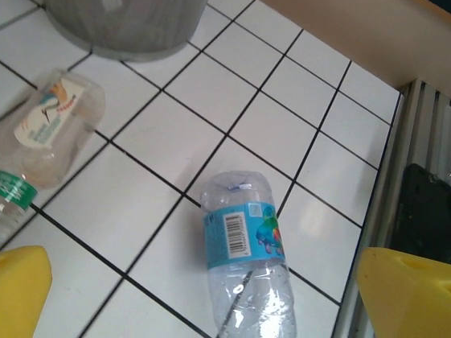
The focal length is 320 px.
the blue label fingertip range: 0.179 m
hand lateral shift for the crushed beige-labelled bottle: 0.139 m to the left
